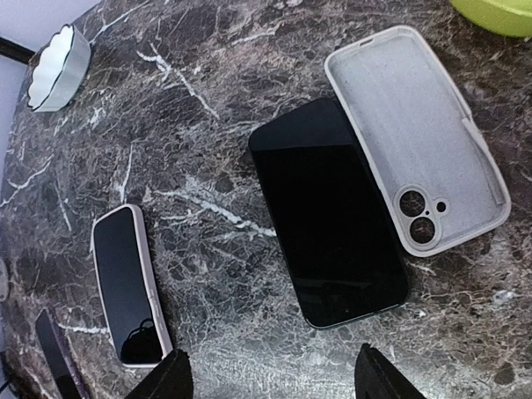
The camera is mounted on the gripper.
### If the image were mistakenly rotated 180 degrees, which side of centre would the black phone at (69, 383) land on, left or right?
right

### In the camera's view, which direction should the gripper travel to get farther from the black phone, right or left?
right

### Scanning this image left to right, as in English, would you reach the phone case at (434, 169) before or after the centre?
after

